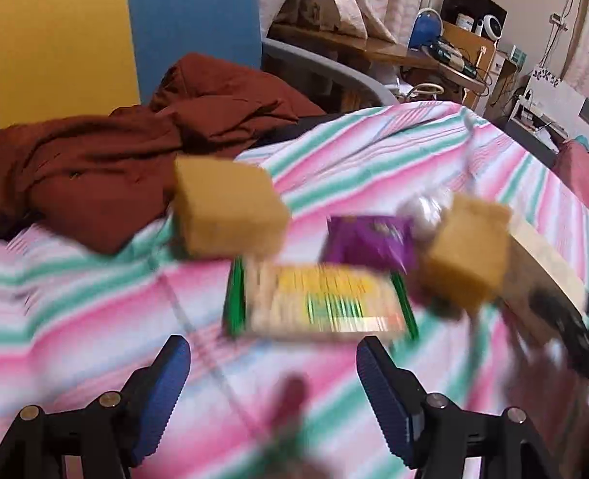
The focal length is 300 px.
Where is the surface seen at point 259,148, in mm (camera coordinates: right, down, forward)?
(-33, -88, 277)

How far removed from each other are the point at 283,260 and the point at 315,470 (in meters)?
0.130

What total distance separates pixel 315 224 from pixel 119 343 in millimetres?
158

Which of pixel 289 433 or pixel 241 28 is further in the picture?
pixel 241 28

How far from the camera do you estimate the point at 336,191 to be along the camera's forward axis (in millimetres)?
258

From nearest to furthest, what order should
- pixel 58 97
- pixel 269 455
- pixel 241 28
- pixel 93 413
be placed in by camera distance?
pixel 93 413 < pixel 269 455 < pixel 58 97 < pixel 241 28

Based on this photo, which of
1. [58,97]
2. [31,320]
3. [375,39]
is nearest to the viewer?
[31,320]

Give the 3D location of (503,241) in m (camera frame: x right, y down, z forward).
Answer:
(0.148, -0.001, 0.173)

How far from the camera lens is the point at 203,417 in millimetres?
121

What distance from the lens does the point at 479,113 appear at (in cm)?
176.4

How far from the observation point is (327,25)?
2.927 ft

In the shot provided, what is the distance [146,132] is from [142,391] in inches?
8.78

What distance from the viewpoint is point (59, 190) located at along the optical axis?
15.4cm

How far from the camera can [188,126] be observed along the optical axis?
0.241m

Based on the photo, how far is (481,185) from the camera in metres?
0.311

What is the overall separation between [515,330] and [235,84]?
499mm

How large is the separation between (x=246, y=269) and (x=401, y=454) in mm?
129

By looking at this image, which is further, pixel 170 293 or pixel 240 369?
pixel 170 293

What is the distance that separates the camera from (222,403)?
5.02 inches

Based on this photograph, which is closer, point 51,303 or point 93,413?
point 93,413

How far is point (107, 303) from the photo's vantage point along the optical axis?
0.490 feet

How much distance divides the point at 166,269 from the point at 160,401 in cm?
10.9

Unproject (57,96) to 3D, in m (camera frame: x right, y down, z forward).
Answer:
(-0.533, -0.345, 0.465)
